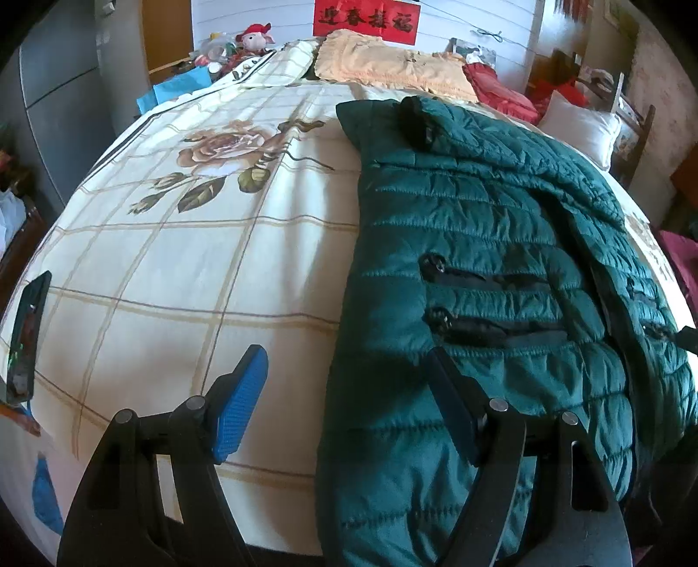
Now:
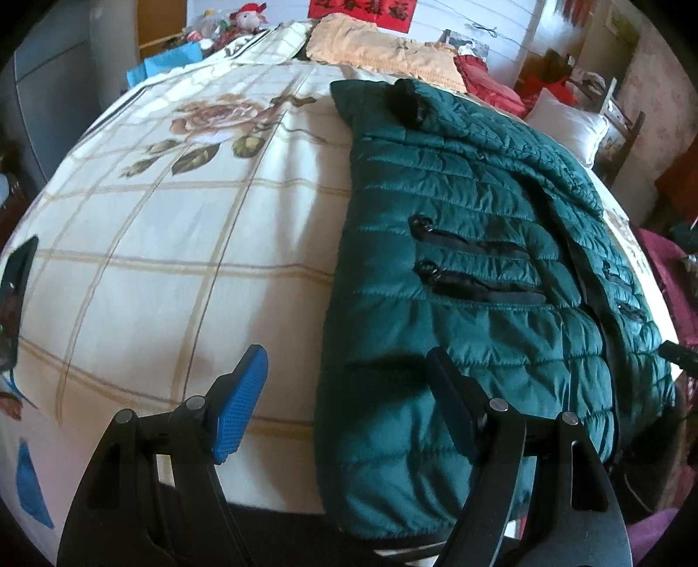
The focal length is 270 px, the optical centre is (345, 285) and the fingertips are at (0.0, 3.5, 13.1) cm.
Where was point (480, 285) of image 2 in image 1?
[497, 329]
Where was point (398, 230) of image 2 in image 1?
[407, 272]
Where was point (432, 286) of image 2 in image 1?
[443, 335]
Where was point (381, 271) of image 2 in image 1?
[388, 321]
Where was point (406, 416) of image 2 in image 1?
[408, 477]
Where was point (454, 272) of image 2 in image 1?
[468, 317]
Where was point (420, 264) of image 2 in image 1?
[431, 310]
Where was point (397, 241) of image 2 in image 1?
[406, 286]
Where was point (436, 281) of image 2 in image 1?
[448, 330]
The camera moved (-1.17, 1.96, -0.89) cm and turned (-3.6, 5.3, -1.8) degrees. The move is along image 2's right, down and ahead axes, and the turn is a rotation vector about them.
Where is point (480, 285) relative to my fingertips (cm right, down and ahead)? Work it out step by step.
Match in image 1: (497, 329)
Lens distortion: too large to triangulate
Estimated depth ≈ 15.8 cm
Right of the camera ≈ 8.7 cm
Down from the camera ≈ 0.0 cm
Offset = (right, down, depth) - fingertips = (8.7, 0.0, 15.8) - (0.0, 3.5, 13.1) = (8.7, -3.5, 2.7) cm
Between the fingers? no
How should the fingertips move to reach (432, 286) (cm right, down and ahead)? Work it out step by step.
Match in image 1: (443, 335)
Lens distortion: too large to triangulate
Estimated depth ≈ 15.1 cm
Right of the camera = (x - centre x) · depth / focal length = (432 - 345) · 15.1 / 270 = 4.9 cm
Down from the camera = (y - centre y) · depth / focal length = (286 - 285) · 15.1 / 270 = 0.1 cm
Offset = (right, down, depth) - fingertips = (4.9, 0.1, 15.1) - (0.0, 3.5, 13.1) = (4.9, -3.4, 2.0) cm
Between the fingers? no
